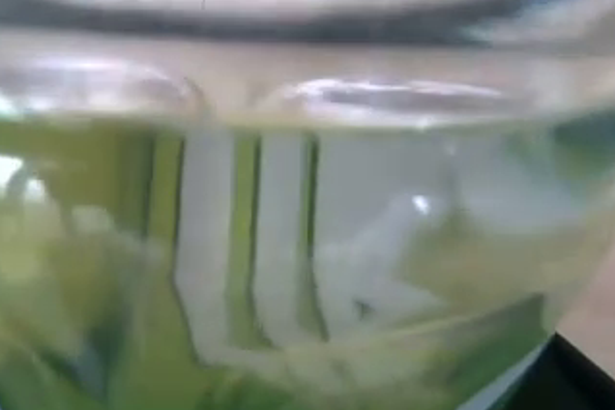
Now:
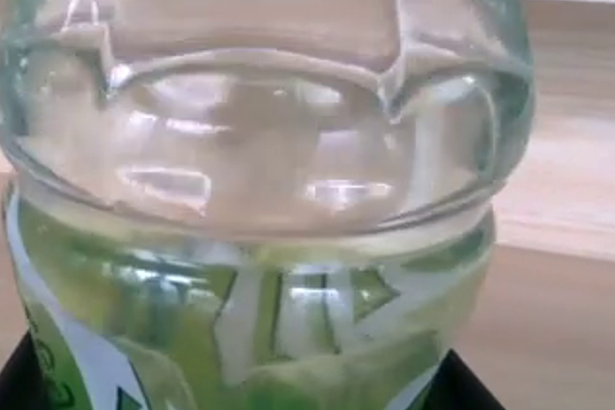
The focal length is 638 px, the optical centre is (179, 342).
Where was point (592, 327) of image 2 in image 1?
[613, 281]
